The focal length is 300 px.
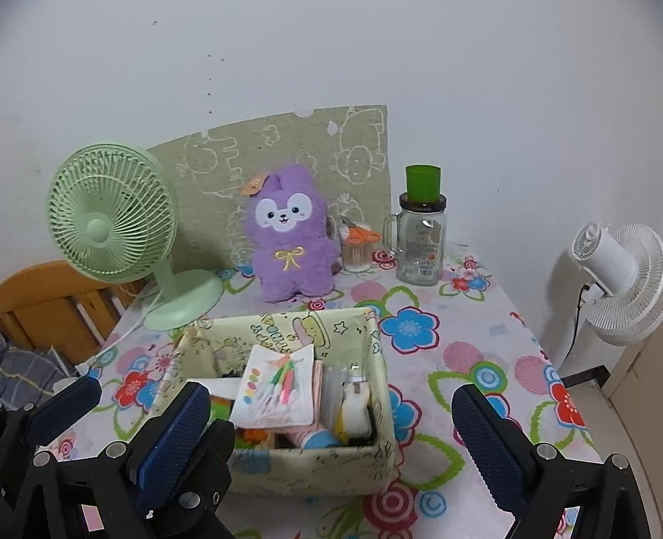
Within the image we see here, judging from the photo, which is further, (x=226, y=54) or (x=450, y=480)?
(x=226, y=54)

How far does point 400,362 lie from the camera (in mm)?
352

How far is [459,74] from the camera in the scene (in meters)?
0.43

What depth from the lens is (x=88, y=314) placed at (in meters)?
0.63

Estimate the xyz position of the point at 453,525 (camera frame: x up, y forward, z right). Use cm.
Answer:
(-21.6, 17.3, 10.8)

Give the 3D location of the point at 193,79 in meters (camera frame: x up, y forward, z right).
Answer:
(0.348, 0.423, -0.243)

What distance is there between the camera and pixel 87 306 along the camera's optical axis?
0.61 metres

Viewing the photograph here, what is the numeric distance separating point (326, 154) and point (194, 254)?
0.34 metres

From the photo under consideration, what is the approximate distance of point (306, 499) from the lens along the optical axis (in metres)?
0.22

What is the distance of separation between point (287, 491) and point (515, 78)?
724mm

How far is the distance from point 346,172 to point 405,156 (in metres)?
0.11

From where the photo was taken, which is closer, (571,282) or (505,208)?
(505,208)

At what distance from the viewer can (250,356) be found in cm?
28.6

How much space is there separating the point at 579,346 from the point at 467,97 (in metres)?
0.98

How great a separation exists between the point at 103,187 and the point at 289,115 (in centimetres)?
32.2

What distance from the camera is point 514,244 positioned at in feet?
1.98

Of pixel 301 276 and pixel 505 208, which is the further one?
pixel 505 208

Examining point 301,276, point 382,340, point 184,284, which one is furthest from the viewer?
point 184,284

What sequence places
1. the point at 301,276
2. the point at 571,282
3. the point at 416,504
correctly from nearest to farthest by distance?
the point at 416,504 → the point at 301,276 → the point at 571,282

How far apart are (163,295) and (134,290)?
6.76 inches

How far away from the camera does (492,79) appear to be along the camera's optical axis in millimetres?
429

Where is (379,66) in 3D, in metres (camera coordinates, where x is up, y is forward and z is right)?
(0.354, 0.431, 0.082)

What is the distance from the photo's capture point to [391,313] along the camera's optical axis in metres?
0.43
